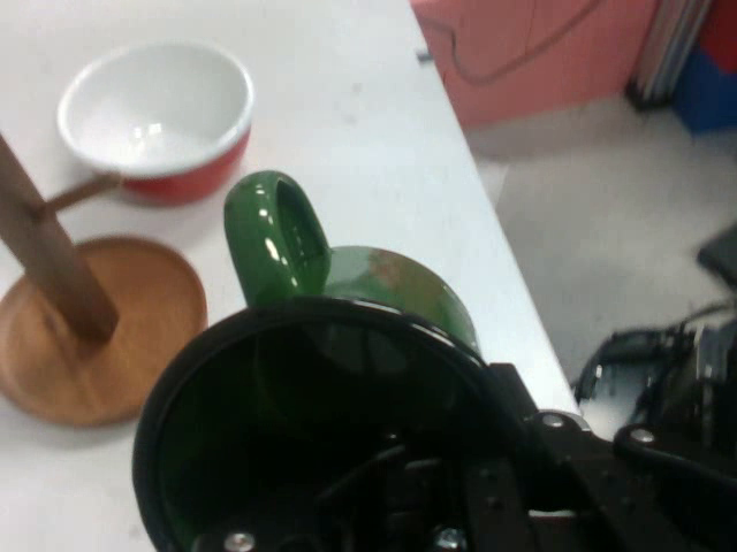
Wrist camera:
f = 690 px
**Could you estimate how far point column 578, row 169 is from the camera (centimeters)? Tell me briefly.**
Approximately 137.5 centimetres.

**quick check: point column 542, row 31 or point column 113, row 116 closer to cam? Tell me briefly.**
Point column 113, row 116, by the look of it.

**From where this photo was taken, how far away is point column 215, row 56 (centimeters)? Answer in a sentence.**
The camera is 57.1 centimetres from point column 215, row 56.

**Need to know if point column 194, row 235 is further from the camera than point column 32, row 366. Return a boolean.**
true

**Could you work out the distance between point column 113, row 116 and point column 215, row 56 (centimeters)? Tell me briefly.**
Somewhere around 9.7 centimetres.

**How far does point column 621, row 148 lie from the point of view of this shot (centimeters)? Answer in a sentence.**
The camera is 140.4 centimetres from point column 621, row 148.

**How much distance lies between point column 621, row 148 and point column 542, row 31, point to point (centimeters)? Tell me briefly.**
roughly 30.0 centimetres

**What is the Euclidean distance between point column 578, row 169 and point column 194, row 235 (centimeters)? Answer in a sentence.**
It's about 100.9 centimetres.

